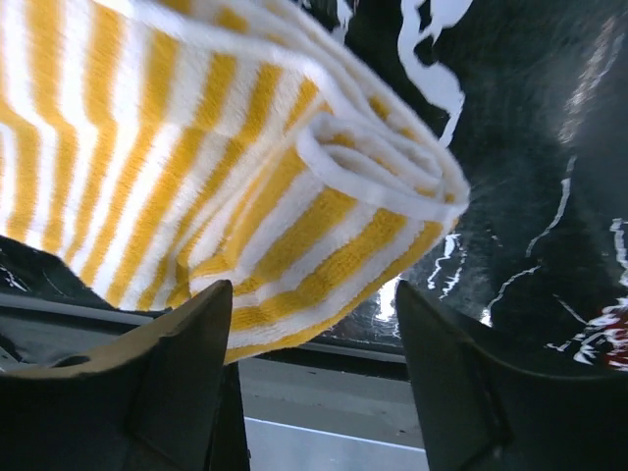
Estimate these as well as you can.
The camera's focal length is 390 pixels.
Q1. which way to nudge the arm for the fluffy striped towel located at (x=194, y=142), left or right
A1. Left.

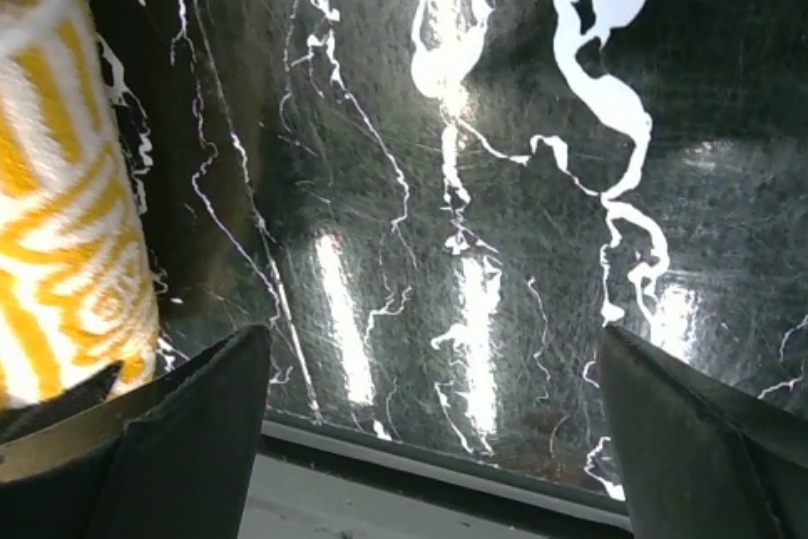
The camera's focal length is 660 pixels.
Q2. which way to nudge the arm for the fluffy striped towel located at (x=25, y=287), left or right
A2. Left.

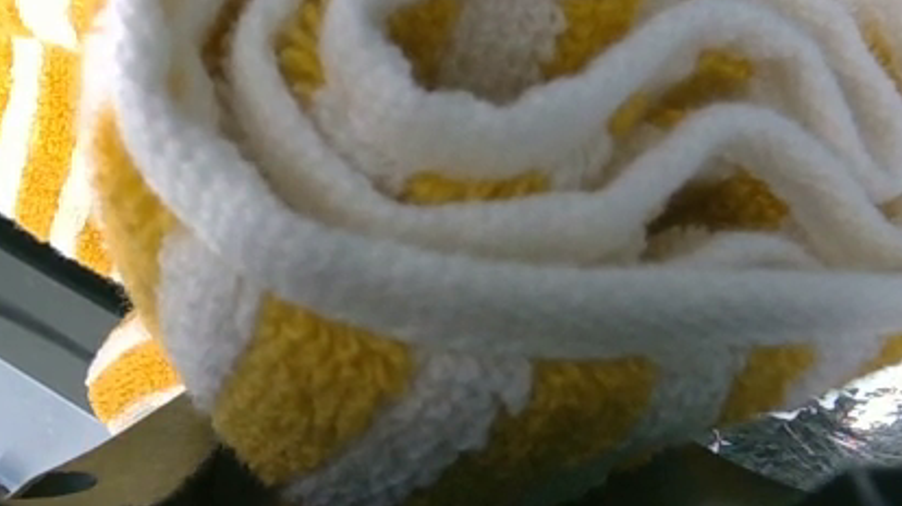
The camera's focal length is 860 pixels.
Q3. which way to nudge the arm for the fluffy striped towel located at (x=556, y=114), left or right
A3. Right.

